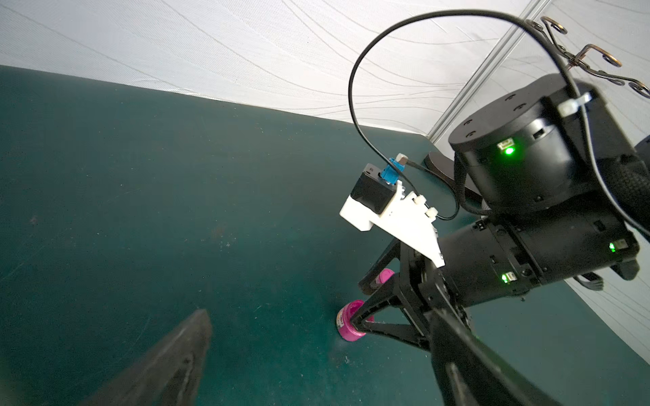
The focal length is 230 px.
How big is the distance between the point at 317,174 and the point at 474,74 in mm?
634

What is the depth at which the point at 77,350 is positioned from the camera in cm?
16.9

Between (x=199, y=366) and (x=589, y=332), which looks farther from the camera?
(x=589, y=332)

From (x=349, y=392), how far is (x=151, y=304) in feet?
0.658

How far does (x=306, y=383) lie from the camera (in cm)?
21.1

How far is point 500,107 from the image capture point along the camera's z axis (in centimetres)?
14.6

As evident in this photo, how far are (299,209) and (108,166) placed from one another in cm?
23.9

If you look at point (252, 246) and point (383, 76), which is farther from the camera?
point (383, 76)

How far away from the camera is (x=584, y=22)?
0.522 m

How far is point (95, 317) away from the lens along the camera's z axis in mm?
185

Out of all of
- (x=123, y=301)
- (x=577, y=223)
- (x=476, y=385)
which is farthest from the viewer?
(x=123, y=301)

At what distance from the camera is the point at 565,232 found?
0.430ft

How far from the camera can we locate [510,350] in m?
0.330

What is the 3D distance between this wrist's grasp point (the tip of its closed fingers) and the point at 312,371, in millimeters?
164

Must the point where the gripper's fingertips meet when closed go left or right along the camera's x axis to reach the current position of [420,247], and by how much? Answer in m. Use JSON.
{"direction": "right", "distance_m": 0.071}

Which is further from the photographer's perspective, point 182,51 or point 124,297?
point 182,51

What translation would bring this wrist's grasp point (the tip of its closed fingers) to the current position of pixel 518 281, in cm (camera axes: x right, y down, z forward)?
(13.0, 0.3, 5.5)

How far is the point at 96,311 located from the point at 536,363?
541 mm

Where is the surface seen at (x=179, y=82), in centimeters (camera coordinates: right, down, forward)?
(-25.3, -19.1, 40.7)

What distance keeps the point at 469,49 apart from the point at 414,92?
0.171 metres

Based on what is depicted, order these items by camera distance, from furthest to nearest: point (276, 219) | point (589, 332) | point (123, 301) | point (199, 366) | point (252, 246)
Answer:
point (589, 332)
point (276, 219)
point (252, 246)
point (123, 301)
point (199, 366)

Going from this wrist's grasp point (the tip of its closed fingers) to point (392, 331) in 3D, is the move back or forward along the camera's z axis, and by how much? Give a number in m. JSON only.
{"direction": "forward", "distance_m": 0.107}

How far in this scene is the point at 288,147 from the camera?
1.448 feet

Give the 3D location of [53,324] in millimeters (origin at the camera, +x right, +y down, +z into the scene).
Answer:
(-204, 92, 173)

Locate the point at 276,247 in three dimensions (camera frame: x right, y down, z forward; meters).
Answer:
(-0.057, 0.061, 0.290)

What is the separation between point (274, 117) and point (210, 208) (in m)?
0.265

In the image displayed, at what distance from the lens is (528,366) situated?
1.066 ft
